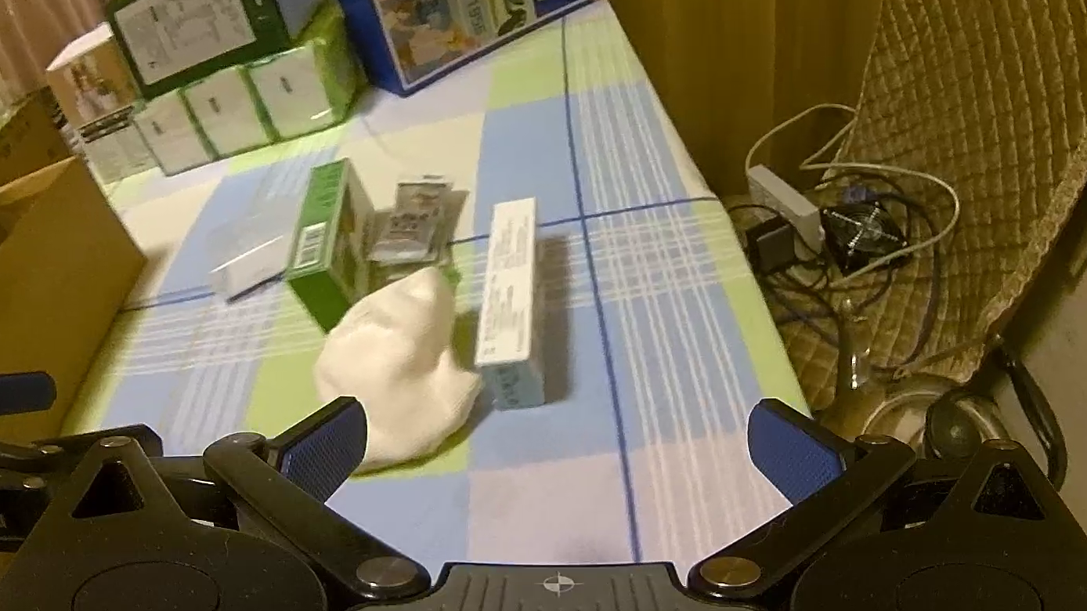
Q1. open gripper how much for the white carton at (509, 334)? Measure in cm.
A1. 3.0 cm.

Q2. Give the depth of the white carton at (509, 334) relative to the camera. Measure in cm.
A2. 28.5 cm.

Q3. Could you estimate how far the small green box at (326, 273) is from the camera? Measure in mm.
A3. 326 mm.

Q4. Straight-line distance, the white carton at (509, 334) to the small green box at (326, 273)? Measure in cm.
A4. 12.3 cm.

